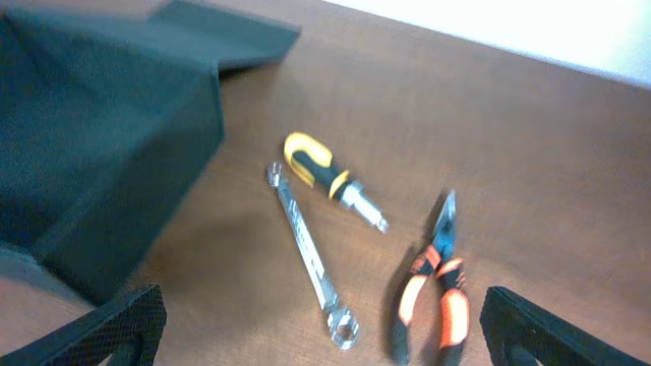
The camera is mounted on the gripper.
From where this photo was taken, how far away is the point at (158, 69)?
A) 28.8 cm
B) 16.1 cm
A)
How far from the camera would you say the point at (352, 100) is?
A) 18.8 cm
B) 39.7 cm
B)
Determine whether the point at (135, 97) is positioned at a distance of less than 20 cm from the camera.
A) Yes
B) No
B)
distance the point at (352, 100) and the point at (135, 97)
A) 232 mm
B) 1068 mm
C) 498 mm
A)
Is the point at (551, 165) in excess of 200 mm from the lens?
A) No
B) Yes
B)
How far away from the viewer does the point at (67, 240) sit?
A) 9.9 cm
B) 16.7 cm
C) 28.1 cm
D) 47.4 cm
B)
